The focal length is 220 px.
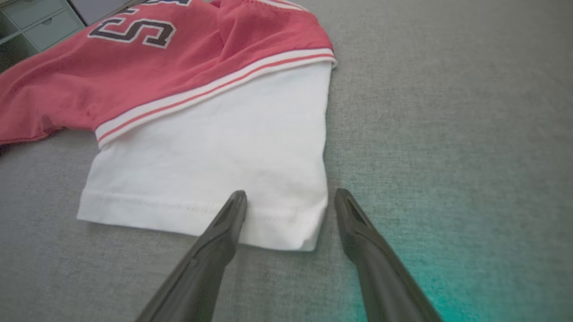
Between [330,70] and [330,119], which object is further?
[330,70]

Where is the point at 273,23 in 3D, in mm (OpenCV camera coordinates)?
(-10, -121, 170)

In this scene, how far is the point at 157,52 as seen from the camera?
0.182 metres

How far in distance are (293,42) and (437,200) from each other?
0.141 metres

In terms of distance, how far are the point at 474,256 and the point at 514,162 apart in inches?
1.95

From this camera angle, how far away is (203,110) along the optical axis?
0.144 metres

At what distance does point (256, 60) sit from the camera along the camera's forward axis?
0.155m

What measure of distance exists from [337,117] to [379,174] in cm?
4.3

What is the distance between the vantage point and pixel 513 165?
0.305 ft

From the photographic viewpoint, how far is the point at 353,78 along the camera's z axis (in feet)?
0.467

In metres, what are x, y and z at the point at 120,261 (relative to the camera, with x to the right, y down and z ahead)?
(-0.082, 0.041, 0.107)

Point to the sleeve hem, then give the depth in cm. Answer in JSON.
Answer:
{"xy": [278, 218], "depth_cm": 10.1}

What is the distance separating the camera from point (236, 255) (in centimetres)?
9.7

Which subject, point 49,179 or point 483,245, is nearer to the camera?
point 483,245

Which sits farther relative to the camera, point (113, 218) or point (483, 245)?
point (113, 218)

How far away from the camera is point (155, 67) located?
0.181m

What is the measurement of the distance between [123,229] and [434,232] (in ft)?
0.485

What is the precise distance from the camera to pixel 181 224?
10.8 cm
